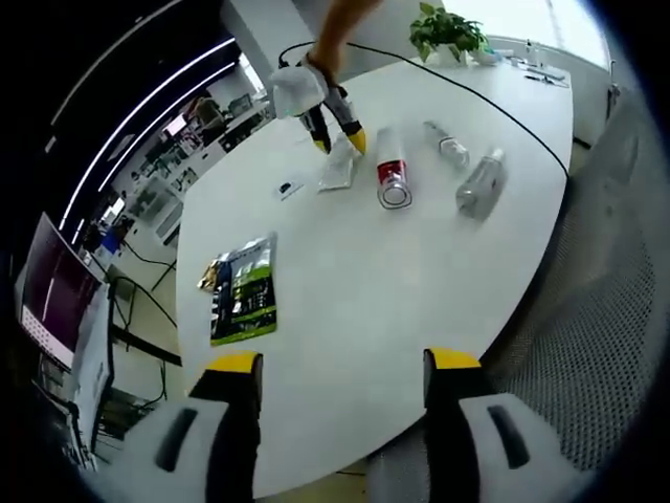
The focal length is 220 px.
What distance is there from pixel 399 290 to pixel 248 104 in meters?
3.942

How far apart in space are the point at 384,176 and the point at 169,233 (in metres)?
1.969

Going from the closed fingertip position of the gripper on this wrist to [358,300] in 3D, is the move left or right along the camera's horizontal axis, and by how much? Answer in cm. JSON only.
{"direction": "right", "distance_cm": 2.1}

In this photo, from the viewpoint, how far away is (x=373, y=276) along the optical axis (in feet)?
0.711

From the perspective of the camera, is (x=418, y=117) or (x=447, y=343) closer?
(x=447, y=343)

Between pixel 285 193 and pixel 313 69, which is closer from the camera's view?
pixel 313 69

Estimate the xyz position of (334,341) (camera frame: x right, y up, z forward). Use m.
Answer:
(-0.004, -0.082, 0.192)

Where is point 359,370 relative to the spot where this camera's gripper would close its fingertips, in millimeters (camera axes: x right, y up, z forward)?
(20, -49, 43)

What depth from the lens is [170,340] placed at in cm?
144.3

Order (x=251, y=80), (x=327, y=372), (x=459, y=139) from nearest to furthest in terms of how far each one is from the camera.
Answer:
1. (x=327, y=372)
2. (x=459, y=139)
3. (x=251, y=80)

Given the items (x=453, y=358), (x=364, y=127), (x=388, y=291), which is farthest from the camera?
(x=364, y=127)

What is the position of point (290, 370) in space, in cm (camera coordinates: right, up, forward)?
(-4.7, -11.4, 18.9)

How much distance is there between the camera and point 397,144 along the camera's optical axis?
275 mm

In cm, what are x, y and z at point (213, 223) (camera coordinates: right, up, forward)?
(-29.6, 6.7, 45.7)

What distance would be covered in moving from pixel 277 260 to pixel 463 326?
0.758 ft

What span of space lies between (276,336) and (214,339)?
4.26 inches

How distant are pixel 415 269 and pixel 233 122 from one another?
2878mm

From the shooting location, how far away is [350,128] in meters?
0.316

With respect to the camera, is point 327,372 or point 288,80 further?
point 288,80

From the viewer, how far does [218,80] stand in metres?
3.436

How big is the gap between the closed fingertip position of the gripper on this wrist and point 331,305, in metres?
0.092

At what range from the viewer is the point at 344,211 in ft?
0.949

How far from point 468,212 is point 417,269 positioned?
0.299 feet

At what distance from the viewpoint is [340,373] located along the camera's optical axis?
0.171 metres

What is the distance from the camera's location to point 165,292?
6.254 ft

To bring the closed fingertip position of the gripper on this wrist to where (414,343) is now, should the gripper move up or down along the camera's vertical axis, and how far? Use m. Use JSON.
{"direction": "down", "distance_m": 0.024}

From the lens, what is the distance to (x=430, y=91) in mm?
477
